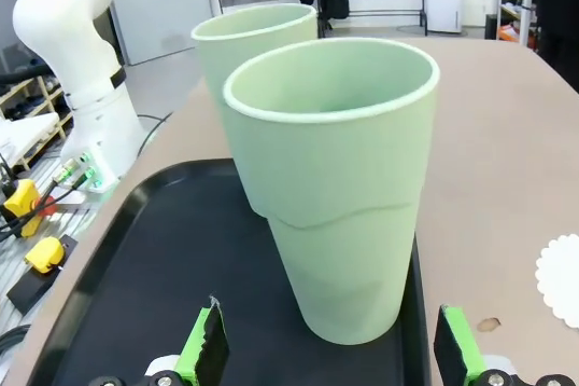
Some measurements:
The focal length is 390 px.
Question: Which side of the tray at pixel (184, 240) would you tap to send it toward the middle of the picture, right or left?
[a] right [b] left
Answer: [b] left

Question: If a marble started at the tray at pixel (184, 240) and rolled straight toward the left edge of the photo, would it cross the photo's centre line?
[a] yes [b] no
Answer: [b] no

